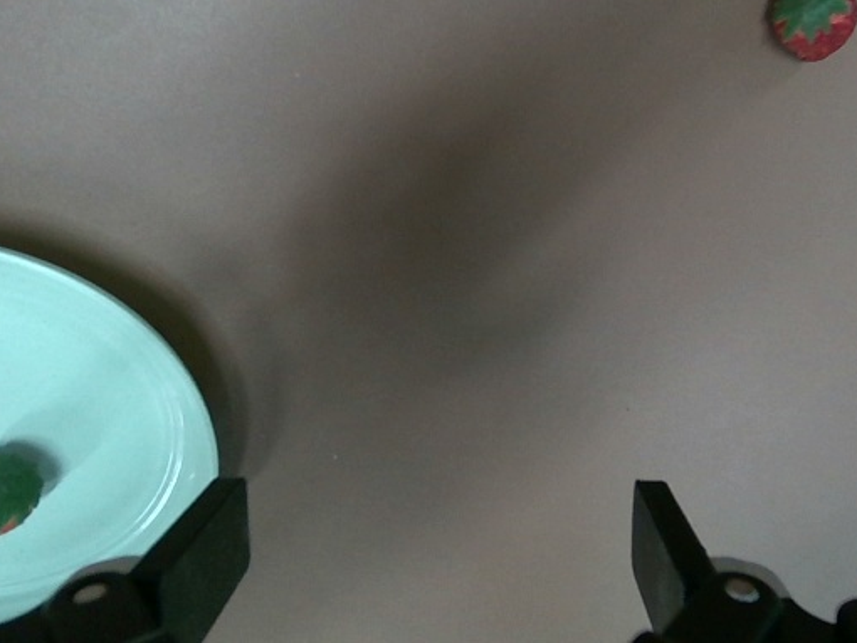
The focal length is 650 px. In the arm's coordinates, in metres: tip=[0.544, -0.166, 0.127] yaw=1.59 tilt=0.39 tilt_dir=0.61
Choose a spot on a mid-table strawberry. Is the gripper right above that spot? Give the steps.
Mid-table strawberry: at (812, 15)
Going straight down, the gripper lands at: (391, 275)
Gap right in the picture ≈ 0.177 m
Gap up in the picture ≈ 0.102 m
Picture right, in the arm's axes = (cos(yaw), sin(yaw)) = (cos(1.59), sin(1.59)) = (-0.019, 1.000)
Picture up, in the arm's axes = (-sin(yaw), cos(yaw)) = (-1.000, -0.019)
Move = gap right * picture right + gap up * picture up = 0.177 * (-0.019, 1.000) + 0.102 * (-1.000, -0.019) = (-0.105, 0.175) m
Goal = tip + move = (0.544, -0.166) + (-0.105, 0.175) = (0.439, 0.009) m
Distance to move = sqrt((-0.105)^2 + 0.175^2) = 0.204 m
Lined up (within 0.02 m)? 0.204 >= 0.02, so no
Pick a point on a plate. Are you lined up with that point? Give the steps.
Plate: at (110, 373)
Going straight down, the gripper lands at: (391, 275)
Gap right in the picture ≈ -0.115 m
Gap up in the picture ≈ -0.025 m
Picture right, in the arm's axes = (cos(yaw), sin(yaw)) = (cos(1.59), sin(1.59)) = (-0.019, 1.000)
Picture up, in the arm's axes = (-sin(yaw), cos(yaw)) = (-1.000, -0.019)
Move = gap right * picture right + gap up * picture up = -0.115 * (-0.019, 1.000) + (-0.025) * (-1.000, -0.019) = (0.027, -0.115) m
Goal = tip + move = (0.544, -0.166) + (0.027, -0.115) = (0.571, -0.281) m
Distance to move = sqrt(0.027^2 + (-0.115)^2) = 0.118 m
Lined up (within 0.02 m)? 0.118 >= 0.02, so no
